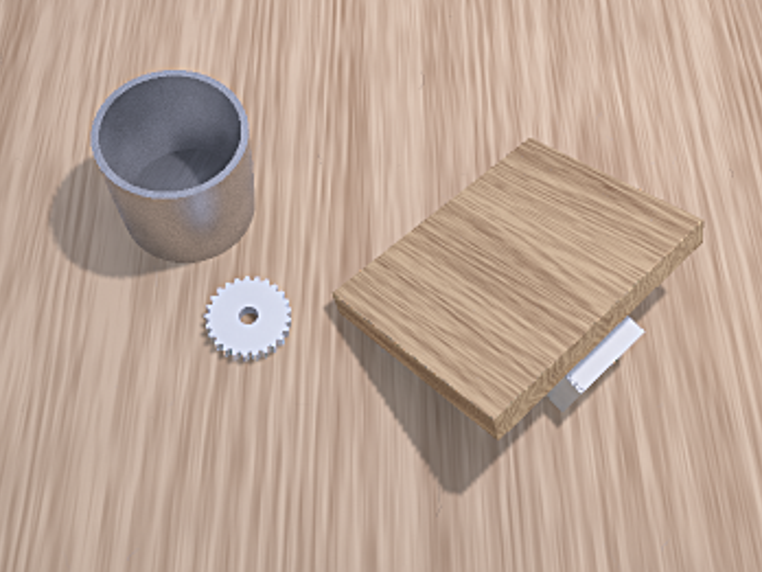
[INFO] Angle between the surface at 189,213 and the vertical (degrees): 0
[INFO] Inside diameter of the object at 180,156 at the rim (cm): 7
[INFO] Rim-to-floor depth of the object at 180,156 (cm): 7
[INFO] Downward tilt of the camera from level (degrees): 66
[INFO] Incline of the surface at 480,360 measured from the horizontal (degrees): 26
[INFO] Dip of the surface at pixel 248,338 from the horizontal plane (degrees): 1
